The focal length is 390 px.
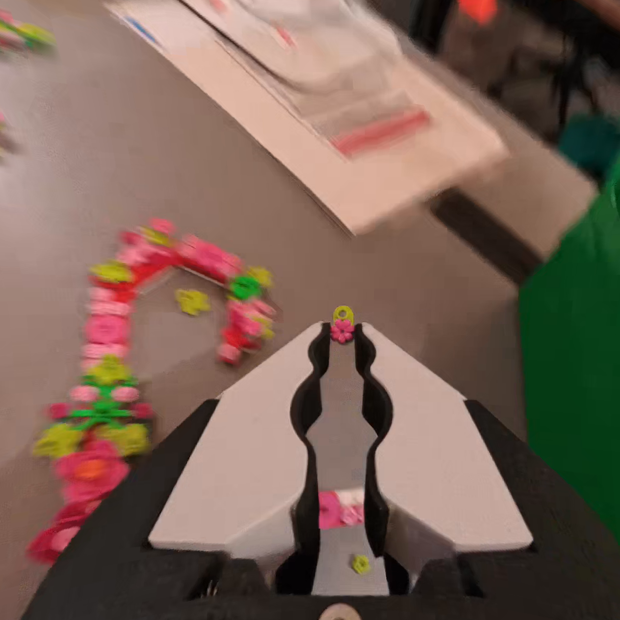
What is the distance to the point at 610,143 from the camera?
1552 millimetres

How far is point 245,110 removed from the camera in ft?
1.075

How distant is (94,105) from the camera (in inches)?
11.83

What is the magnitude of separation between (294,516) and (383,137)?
337 mm

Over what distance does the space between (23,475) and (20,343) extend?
65 millimetres

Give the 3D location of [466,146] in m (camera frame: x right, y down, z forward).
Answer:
(0.145, -0.143, 0.360)

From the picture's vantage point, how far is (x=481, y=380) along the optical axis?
23.3 centimetres

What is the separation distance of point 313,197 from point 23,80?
20.5 centimetres

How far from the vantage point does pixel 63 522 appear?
5.51 inches

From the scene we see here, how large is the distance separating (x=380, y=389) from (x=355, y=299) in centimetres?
15.6

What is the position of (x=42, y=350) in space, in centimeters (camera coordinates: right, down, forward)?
(-12.8, 2.2, 20.0)

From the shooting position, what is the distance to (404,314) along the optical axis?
0.251 metres

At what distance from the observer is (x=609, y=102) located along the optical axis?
7.553 ft

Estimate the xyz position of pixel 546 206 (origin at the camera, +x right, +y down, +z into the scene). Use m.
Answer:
(0.215, -0.090, 0.343)

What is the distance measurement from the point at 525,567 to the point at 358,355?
0.255 feet

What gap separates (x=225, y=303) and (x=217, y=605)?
0.624ft

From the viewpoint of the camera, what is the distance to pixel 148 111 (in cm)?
30.8

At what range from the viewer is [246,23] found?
38.5 centimetres
